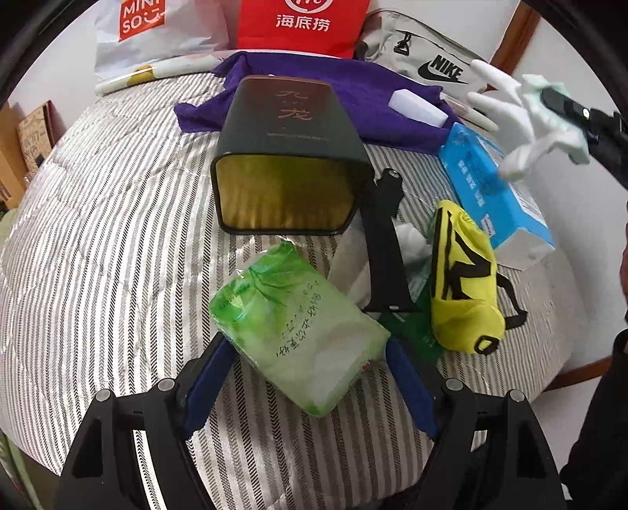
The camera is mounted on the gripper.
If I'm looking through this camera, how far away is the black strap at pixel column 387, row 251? Somewhere near 13.7 centimetres.
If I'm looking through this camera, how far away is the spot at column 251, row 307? Somewhere near 10.4 centimetres.
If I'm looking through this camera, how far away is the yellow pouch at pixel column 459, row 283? Somewhere near 13.3 centimetres.
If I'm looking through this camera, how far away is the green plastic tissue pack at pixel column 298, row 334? Somewhere near 10.1 centimetres.
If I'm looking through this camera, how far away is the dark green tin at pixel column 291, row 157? Somewhere near 9.8 centimetres.
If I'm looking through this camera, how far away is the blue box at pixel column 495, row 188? Somewhere near 15.8 centimetres.
